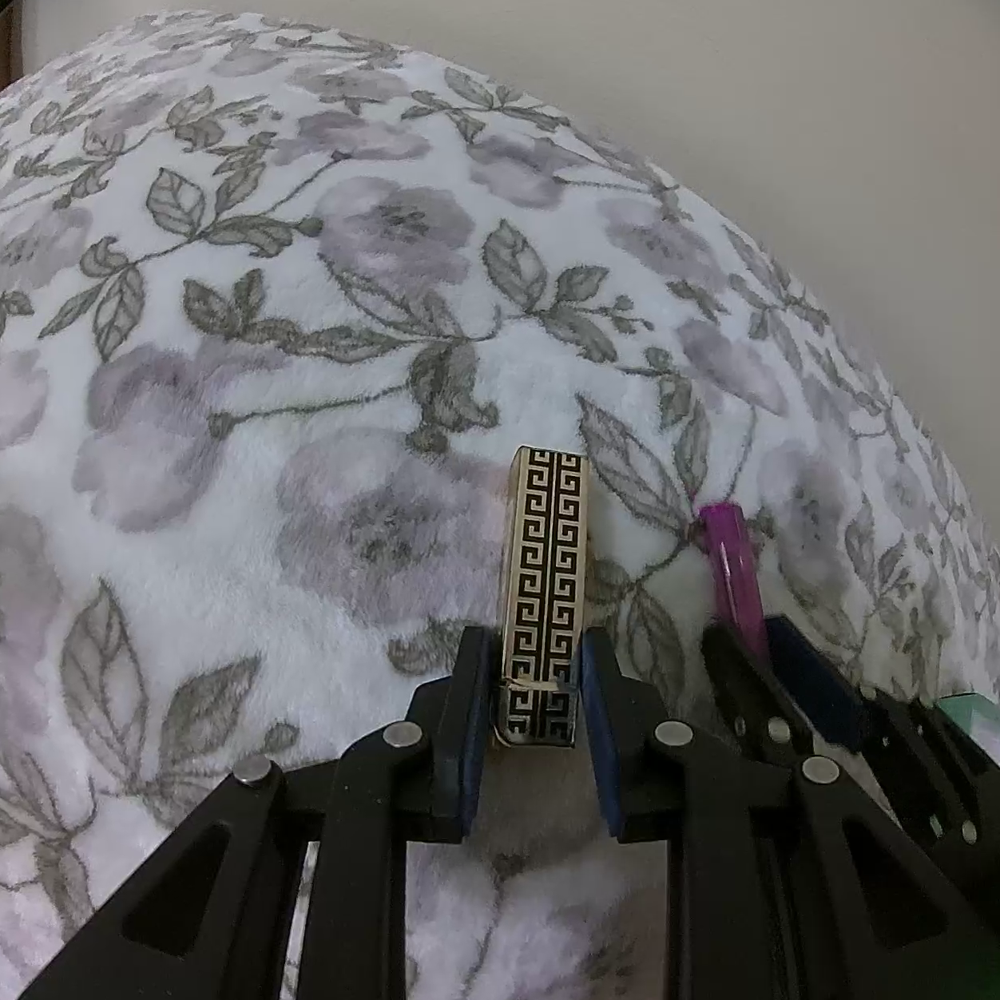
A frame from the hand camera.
**How long is the gold patterned case at column 537, row 701 from one end to the other (cm)? Digits only.**
7.9

**Looking at this photo, what's the depth of the gold patterned case at column 537, row 701 (cm)? Digits only.**
11.6

**How wide should I open the fingers to get around the gold patterned case at column 537, row 701 (cm)? Digits only.**
2.1

**Estimate depth: the floral blanket at column 244, row 301. (in cm) Digits only.**
12.8

